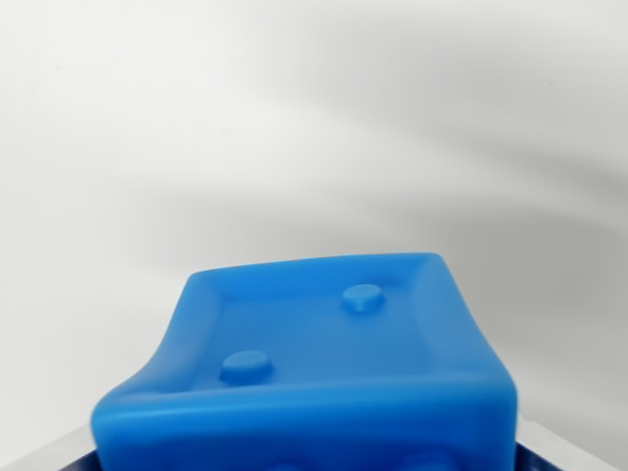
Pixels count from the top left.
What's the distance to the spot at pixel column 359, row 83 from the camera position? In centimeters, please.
Approximately 21.9 cm.
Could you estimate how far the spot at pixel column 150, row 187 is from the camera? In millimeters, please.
It's about 234 mm away.
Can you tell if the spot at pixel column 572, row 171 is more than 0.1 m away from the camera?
Yep
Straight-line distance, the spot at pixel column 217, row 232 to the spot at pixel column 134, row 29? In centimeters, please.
Just about 8.8 cm.
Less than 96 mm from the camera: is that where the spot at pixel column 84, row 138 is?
Nope
